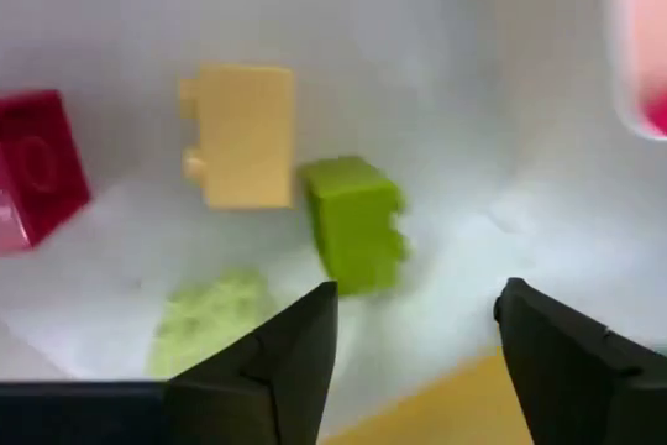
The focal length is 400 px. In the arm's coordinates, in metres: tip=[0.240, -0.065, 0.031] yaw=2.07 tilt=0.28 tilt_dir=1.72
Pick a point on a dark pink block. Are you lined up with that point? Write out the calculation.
Dark pink block: at (27, 167)
Going straight down, the gripper lands at: (402, 269)
Offset right in the image ≈ -0.089 m
Offset up in the image ≈ 0.039 m
Image right, in the arm's axes = (cos(yaw), sin(yaw)) = (cos(2.07), sin(2.07)) = (-0.479, 0.878)
Image up, in the arm's axes = (-sin(yaw), cos(yaw)) = (-0.878, -0.479)
Move = offset right × image right + offset up × image up = -0.089 × (-0.479, 0.878) + 0.039 × (-0.878, -0.479) = (0.008, -0.097) m
Target = tip + move = (0.240, -0.065) + (0.008, -0.097) = (0.248, -0.162) m
Distance to move = √(0.008² + (-0.097)²) = 0.097 m
Lined up (within 0.02 m)? 0.097 ≥ 0.02, so no
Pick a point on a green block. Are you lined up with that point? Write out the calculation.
Green block: at (352, 223)
Going straight down, the gripper lands at: (402, 269)
Offset right in the image ≈ -0.015 m
Offset up in the image ≈ 0.018 m
Image right, in the arm's axes = (cos(yaw), sin(yaw)) = (cos(2.07), sin(2.07)) = (-0.479, 0.878)
Image up, in the arm's axes = (-sin(yaw), cos(yaw)) = (-0.878, -0.479)
Move = offset right × image right + offset up × image up = -0.015 × (-0.479, 0.878) + 0.018 × (-0.878, -0.479) = (-0.009, -0.022) m
Target = tip + move = (0.240, -0.065) + (-0.009, -0.022) = (0.231, -0.087) m
Distance to move = √((-0.009)² + (-0.022)²) = 0.024 m
Lined up (within 0.02 m)? 0.024 ≥ 0.02, so no
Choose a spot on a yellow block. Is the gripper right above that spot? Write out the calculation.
Yellow block: at (240, 136)
Going straight down, the gripper lands at: (402, 269)
Offset right in the image ≈ -0.041 m
Offset up in the image ≈ 0.044 m
Image right, in the arm's axes = (cos(yaw), sin(yaw)) = (cos(2.07), sin(2.07)) = (-0.479, 0.878)
Image up, in the arm's axes = (-sin(yaw), cos(yaw)) = (-0.878, -0.479)
Move = offset right × image right + offset up × image up = -0.041 × (-0.479, 0.878) + 0.044 × (-0.878, -0.479) = (-0.019, -0.057) m
Target = tip + move = (0.240, -0.065) + (-0.019, -0.057) = (0.221, -0.122) m
Distance to move = √((-0.019)² + (-0.057)²) = 0.060 m
Lined up (within 0.02 m)? 0.060 ≥ 0.02, so no
